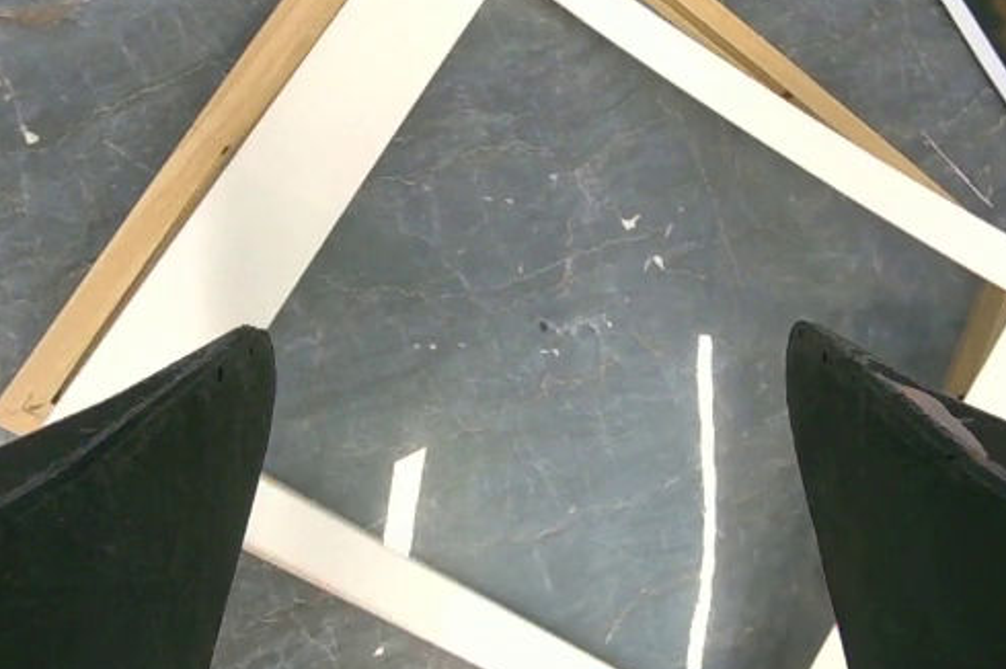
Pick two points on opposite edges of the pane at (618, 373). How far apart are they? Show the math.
Physical size ≈ 26.7 cm
Opposite edges: (483, 591), (761, 146)
Size in the image = √((761 - 483)² + (591 - 146)²) = 525 px
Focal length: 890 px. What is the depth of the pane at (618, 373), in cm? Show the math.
Depth = focal length × physical size / size in the image = 890 × 26.7 / 525 = 45.3 cm
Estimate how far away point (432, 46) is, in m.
0.411
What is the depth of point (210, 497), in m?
0.119
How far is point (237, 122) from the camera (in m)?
0.367
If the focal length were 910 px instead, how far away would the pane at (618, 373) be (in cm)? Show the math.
Depth = focal length × physical size / size in the image = 910 × 26.7 / 525 = 46.3 cm
